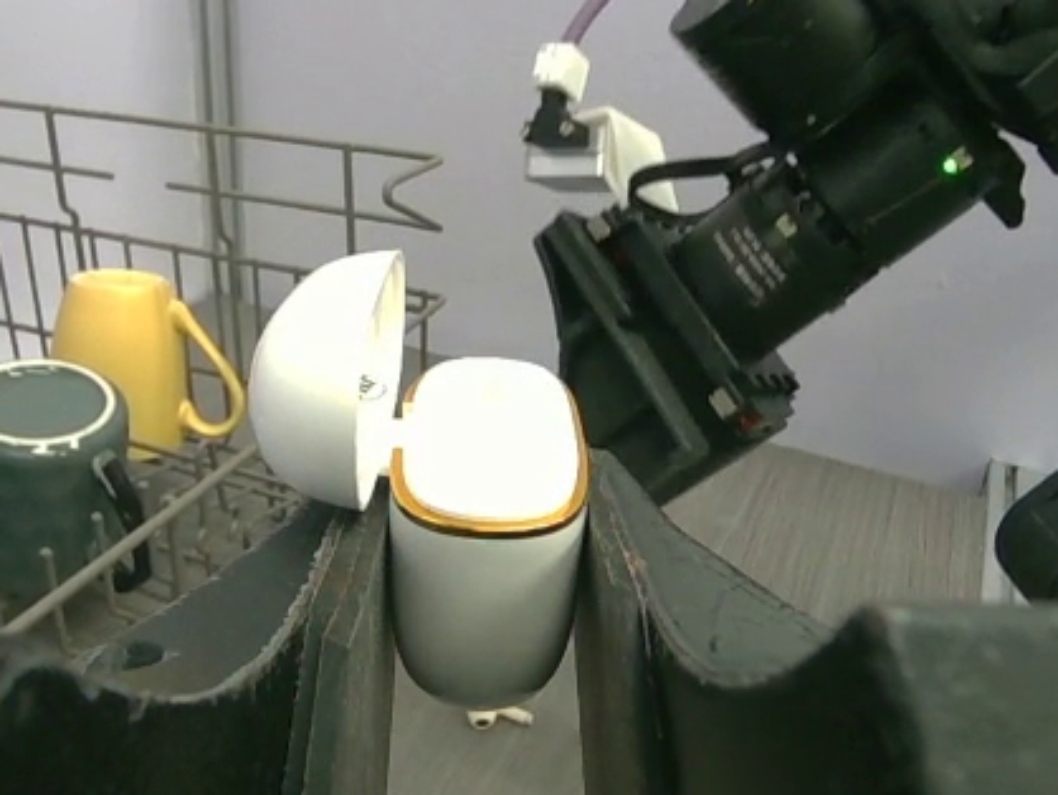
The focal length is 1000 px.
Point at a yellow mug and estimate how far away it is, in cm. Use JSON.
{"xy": [127, 325], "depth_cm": 57.1}
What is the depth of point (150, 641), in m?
0.08
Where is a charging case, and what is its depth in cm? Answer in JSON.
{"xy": [482, 451], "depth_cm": 11.2}
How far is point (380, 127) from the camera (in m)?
0.88
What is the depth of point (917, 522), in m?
0.67
